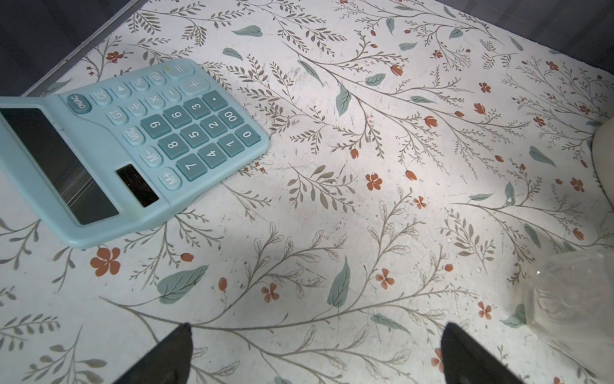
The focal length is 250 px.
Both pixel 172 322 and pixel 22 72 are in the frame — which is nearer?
pixel 172 322

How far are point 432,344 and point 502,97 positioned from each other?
28.9 centimetres

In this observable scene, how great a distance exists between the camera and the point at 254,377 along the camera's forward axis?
0.507ft

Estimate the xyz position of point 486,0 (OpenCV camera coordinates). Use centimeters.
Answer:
(28.0, -27.8, 38.4)

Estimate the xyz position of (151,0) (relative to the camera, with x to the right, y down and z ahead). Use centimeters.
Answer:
(-16.7, -19.3, 28.0)

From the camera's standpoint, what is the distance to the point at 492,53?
34.0 centimetres

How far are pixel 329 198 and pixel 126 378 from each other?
16.4cm

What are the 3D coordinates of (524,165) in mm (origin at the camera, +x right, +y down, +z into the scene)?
(234, -26, 262)

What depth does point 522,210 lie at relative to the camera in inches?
9.30

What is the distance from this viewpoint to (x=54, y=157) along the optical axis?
15.7 cm

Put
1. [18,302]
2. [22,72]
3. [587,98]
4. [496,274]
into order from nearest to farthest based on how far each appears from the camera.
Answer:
[18,302] → [496,274] → [22,72] → [587,98]

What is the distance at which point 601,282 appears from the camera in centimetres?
14.8

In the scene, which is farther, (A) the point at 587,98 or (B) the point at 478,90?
(A) the point at 587,98

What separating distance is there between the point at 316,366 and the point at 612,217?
334mm

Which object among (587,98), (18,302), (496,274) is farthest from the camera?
(587,98)

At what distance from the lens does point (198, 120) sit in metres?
0.21

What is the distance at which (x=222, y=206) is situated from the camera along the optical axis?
0.20 metres

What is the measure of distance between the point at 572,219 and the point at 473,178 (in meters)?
0.11

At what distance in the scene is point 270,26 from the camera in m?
0.29

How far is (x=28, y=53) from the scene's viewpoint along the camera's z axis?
261 mm

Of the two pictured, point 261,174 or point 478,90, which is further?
point 478,90

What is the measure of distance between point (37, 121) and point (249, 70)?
0.16 meters

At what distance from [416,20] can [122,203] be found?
1.297 ft
